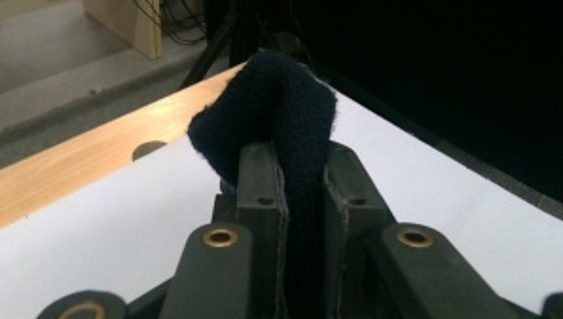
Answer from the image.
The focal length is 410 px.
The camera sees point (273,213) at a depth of 8 centimetres.
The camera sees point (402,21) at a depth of 128 centimetres.
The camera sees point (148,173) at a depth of 42 centimetres.
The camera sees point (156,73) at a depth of 164 centimetres.
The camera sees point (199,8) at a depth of 185 centimetres.
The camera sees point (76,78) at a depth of 155 centimetres.
